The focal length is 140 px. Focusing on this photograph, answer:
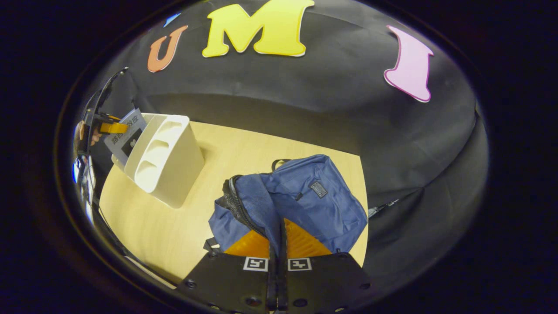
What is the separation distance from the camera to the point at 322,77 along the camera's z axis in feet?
1.02

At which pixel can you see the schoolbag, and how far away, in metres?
[322, 200], 0.350 metres

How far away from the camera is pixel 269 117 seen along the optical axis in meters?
0.48

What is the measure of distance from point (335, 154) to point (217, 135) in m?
0.49

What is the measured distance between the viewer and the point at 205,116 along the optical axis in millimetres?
543

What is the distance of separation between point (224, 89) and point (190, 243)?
22.65 inches

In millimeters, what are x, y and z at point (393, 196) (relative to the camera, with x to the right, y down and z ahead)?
(631, 158, 575)

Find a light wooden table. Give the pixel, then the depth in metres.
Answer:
(261, 148), 0.527 metres

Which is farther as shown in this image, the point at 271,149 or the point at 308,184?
the point at 271,149

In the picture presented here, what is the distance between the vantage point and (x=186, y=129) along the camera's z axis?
0.984 ft

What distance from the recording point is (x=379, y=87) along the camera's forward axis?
27.0cm

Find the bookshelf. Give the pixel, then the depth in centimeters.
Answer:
[170, 174], 28.3 centimeters

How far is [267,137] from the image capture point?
56.2cm

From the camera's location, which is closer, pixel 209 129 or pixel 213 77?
pixel 213 77

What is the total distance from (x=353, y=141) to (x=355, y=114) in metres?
0.13

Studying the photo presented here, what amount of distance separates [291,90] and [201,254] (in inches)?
23.96

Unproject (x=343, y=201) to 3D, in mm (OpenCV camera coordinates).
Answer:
(175, 93, 341)

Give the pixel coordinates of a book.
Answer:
[129,135]

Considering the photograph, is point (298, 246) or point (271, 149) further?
point (271, 149)

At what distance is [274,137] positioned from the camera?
0.56m

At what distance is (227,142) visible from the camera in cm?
53.3
